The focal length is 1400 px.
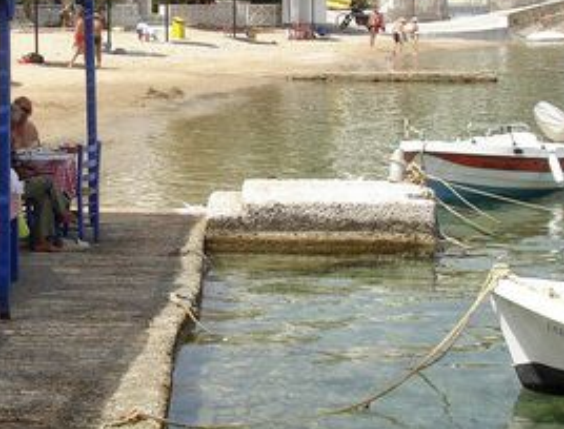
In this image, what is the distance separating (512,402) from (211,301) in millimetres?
3366

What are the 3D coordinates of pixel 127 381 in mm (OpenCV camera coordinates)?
(-968, 1047, 8755)

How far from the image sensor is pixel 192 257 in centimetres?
1302

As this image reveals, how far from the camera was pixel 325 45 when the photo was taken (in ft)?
171

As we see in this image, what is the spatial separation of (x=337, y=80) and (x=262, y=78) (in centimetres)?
218

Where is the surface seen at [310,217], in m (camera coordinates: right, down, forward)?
(0.30, 0.03, 15.14)

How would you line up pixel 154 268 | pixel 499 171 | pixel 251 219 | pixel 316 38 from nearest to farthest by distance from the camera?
pixel 154 268 → pixel 251 219 → pixel 499 171 → pixel 316 38

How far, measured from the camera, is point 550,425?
10.3 meters

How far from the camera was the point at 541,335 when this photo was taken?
10.5m

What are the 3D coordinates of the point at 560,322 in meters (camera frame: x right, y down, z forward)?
(1.98, 0.77, 10.28)

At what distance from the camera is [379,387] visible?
35.2 feet

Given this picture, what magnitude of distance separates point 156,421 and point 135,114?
2242 cm

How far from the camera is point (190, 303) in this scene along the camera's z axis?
37.2 ft

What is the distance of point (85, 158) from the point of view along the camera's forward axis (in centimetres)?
1345

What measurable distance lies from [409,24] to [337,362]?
4501cm

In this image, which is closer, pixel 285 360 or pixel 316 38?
pixel 285 360

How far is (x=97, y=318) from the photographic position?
409 inches

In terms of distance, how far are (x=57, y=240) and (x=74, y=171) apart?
71 cm

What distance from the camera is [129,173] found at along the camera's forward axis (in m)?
21.4

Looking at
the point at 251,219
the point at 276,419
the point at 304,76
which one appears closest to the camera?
the point at 276,419

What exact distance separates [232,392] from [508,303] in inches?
83.8

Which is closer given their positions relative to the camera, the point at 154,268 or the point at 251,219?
the point at 154,268

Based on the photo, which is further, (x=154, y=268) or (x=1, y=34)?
(x=154, y=268)
